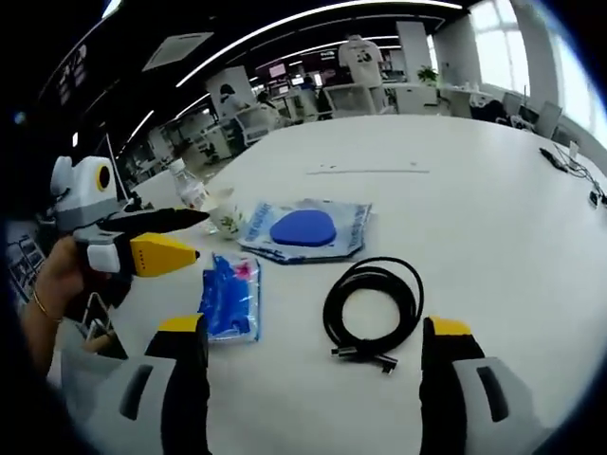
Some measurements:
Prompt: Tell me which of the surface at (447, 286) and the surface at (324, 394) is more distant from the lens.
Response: The surface at (447, 286).

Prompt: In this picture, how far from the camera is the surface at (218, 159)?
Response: 405.8 centimeters.

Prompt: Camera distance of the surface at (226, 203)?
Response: 32.2 centimeters.

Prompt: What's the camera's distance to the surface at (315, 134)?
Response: 75.8 centimeters.

